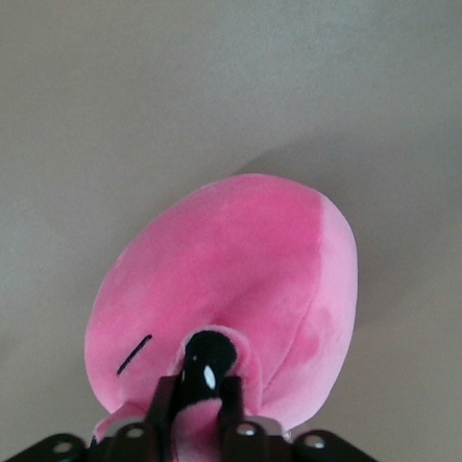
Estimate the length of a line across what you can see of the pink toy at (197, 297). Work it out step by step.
Real size ~ 11.6 cm
Edge pixels: (145, 228), (294, 426)
Size in the image = sqrt((294 - 145)**2 + (426 - 228)**2) = 248 px
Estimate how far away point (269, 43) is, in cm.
27.0
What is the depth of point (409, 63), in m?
0.265
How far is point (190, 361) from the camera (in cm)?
14.1
